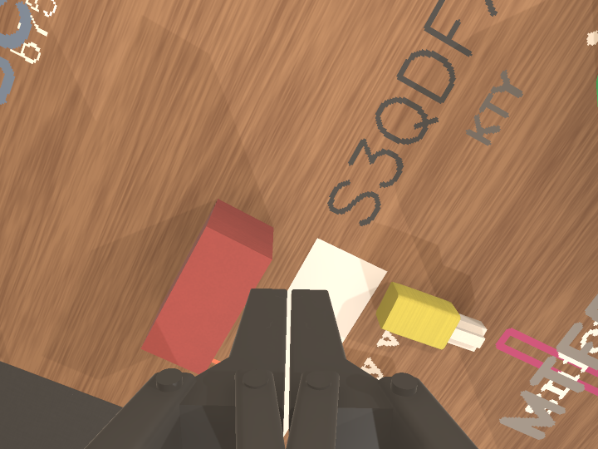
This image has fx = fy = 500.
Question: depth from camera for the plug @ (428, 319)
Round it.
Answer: 20 centimeters

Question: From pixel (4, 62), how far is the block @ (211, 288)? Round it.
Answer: 11 centimeters

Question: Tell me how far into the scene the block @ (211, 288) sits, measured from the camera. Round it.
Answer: 17 centimeters

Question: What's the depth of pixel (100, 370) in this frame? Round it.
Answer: 22 centimeters

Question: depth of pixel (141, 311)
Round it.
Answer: 21 centimeters

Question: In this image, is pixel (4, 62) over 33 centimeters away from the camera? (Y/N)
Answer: N

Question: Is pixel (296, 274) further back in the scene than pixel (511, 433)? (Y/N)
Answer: N

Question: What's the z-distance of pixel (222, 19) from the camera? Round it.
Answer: 17 centimeters

